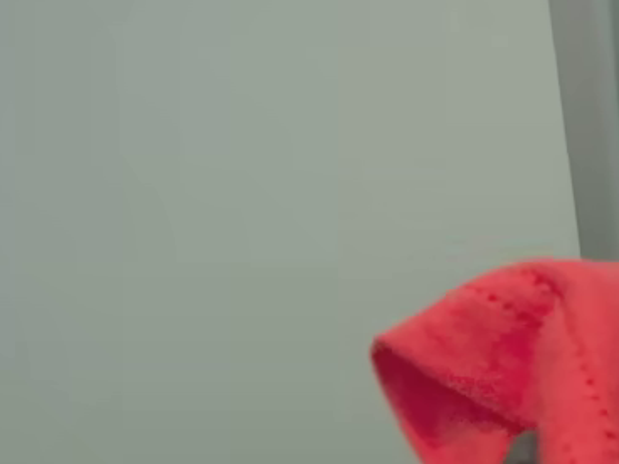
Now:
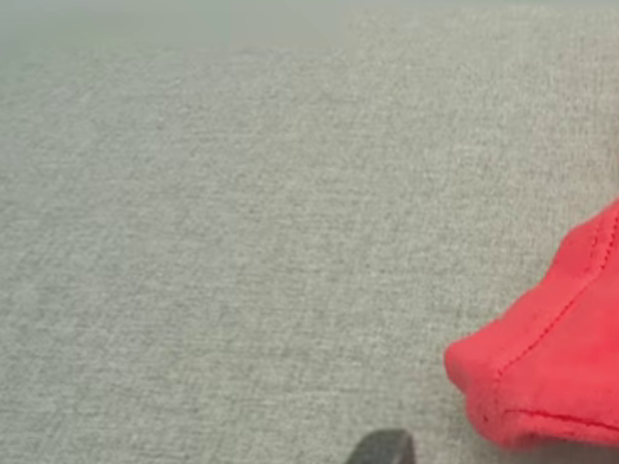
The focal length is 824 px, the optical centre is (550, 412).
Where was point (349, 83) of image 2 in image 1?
out of view
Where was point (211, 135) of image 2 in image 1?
out of view
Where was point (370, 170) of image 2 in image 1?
out of view
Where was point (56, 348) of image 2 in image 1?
out of view
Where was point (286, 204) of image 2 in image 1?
out of view
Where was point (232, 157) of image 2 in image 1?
out of view
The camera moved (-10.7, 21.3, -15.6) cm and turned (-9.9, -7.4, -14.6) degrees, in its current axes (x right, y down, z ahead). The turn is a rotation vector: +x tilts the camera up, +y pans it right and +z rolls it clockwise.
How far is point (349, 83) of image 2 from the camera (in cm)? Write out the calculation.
In image 1: out of view, so can't triangulate
Depth: about 30.7 cm
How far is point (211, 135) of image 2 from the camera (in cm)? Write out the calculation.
In image 1: out of view, so can't triangulate
Depth: about 28.0 cm
